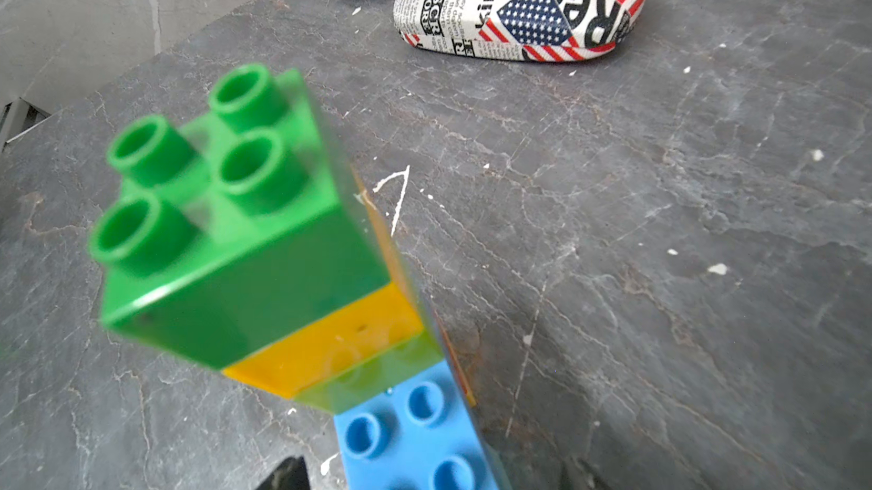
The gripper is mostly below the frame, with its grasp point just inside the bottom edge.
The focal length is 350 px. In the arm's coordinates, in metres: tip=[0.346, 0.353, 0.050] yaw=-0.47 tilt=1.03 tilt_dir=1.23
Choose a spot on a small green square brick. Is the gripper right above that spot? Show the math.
Small green square brick: at (244, 222)
Spot straight below the gripper: (439, 473)
Gap right in the image ≈ -0.013 m
Gap up in the image ≈ 0.024 m
Image right, in the arm's axes = (cos(yaw), sin(yaw)) = (cos(-0.47), sin(-0.47)) = (0.892, -0.453)
Image up, in the arm's axes = (-sin(yaw), cos(yaw)) = (0.453, 0.892)
Move = gap right * image right + gap up * image up = -0.013 * (0.892, -0.453) + 0.024 * (0.453, 0.892) = (-0.001, 0.027) m
Target = tip + move = (0.346, 0.353) + (-0.001, 0.027) = (0.345, 0.380) m
Length of the move = sqrt((-0.001)^2 + 0.027^2) = 0.027 m
Lined up (within 0.02 m)? 0.027 >= 0.02, so no
